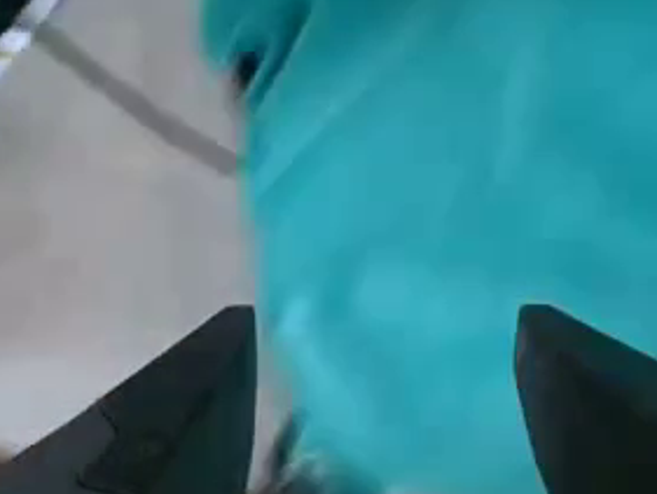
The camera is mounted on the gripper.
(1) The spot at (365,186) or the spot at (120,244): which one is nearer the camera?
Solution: the spot at (365,186)
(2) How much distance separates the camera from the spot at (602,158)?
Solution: about 7.8 in
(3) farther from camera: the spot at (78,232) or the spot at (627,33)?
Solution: the spot at (78,232)
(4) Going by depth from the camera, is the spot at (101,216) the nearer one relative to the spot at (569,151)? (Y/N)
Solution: N
